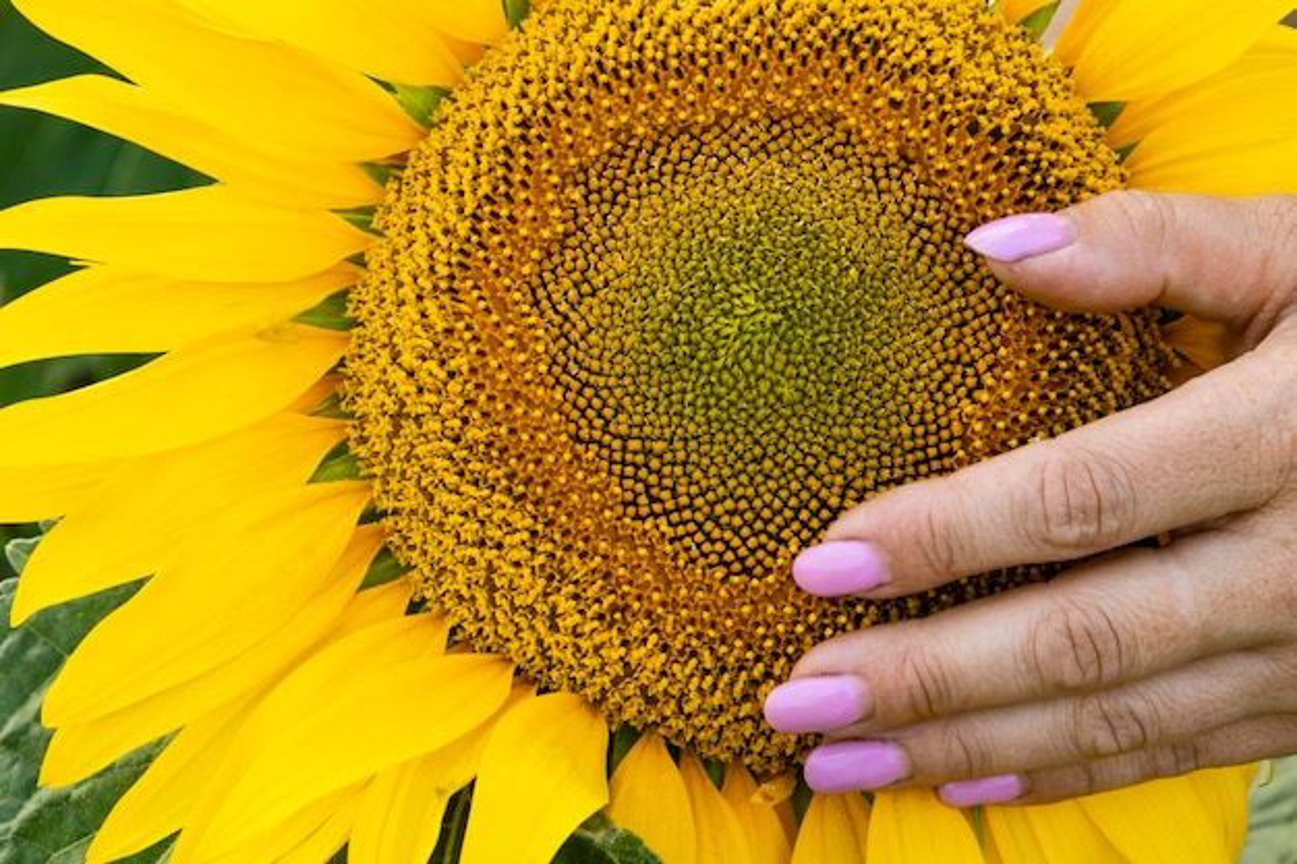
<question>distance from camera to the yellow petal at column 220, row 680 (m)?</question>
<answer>0.340 m</answer>
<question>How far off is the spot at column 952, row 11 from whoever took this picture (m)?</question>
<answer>0.330 m</answer>
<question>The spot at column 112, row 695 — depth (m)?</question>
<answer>0.336 m</answer>
